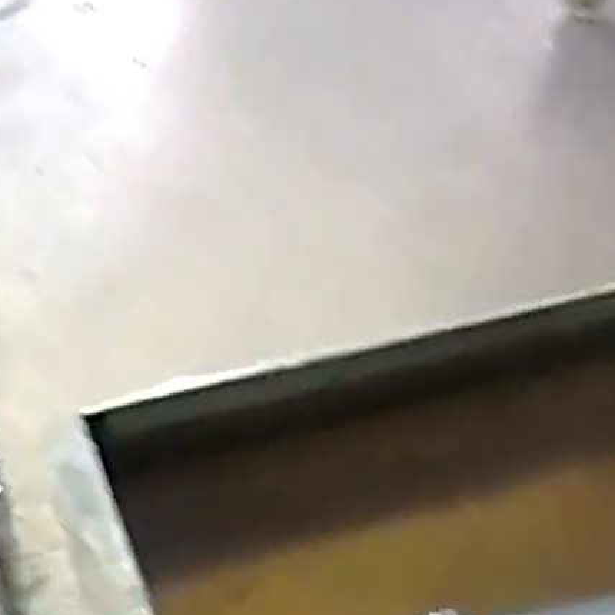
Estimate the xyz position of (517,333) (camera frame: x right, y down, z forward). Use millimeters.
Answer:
(188, 25, 979)

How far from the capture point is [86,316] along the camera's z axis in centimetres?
229.1

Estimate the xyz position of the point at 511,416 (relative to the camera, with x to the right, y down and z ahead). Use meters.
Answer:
(0.195, 0.106, 1.038)

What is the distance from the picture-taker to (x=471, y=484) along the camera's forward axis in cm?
107.2

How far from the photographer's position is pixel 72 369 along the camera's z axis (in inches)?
86.30

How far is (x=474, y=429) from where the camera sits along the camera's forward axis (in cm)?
104.9

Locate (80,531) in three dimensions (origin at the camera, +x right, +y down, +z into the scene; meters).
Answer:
(-0.165, 0.162, 0.771)

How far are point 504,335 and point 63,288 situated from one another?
1.438m

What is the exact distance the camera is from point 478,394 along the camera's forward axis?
3.380ft

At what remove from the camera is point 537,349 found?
3.253 ft

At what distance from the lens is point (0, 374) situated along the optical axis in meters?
2.065

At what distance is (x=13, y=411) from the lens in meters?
2.061

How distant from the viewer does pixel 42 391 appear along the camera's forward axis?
6.927ft
